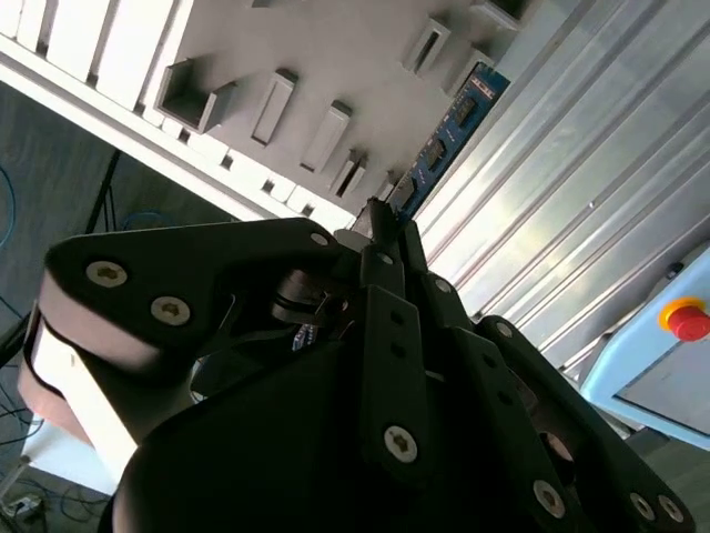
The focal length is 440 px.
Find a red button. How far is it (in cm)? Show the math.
Position in the image: (688, 320)
Edge pixels: (688, 307), (688, 341)
Apparent size = 341 - 307 = 34 px
Actual size ≈ 2.8 cm
Depth = focal length * actual size / apparent size = 440 * 2.8 / 34 = 36.2 cm
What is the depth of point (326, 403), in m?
0.076
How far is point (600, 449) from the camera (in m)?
0.093
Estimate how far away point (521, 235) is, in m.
0.388
